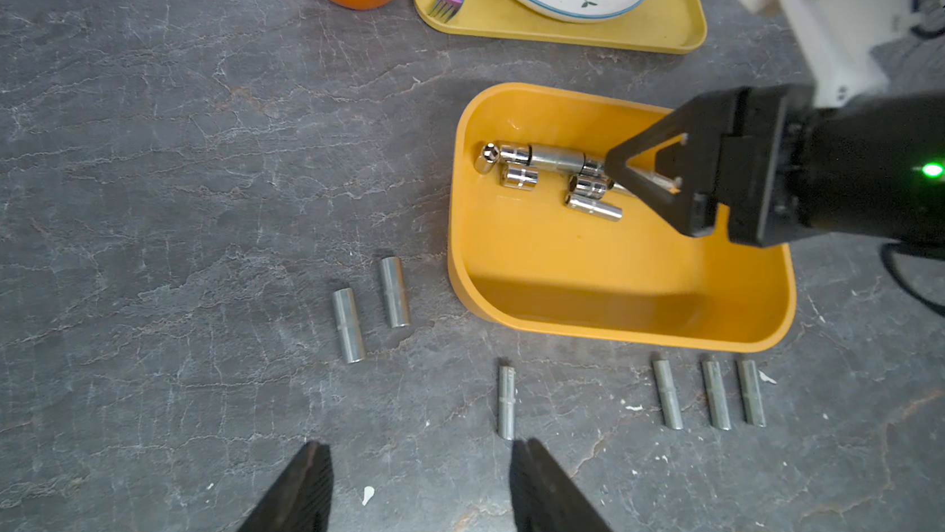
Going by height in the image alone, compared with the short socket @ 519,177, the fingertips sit lower.
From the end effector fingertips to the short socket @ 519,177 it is 25 centimetres.
